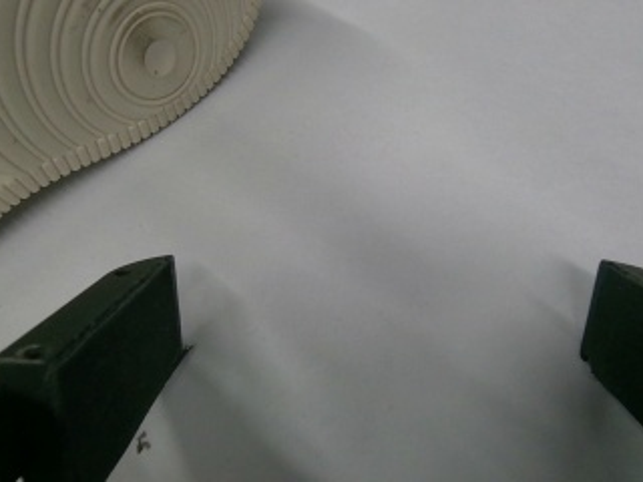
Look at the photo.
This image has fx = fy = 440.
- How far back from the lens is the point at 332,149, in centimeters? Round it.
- 12 cm
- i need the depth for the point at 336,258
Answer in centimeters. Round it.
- 11 cm
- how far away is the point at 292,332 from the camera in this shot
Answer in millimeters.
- 102 mm
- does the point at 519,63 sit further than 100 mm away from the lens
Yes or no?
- Yes
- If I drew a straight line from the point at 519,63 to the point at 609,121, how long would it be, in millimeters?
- 33 mm
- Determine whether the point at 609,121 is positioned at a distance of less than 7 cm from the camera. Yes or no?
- No
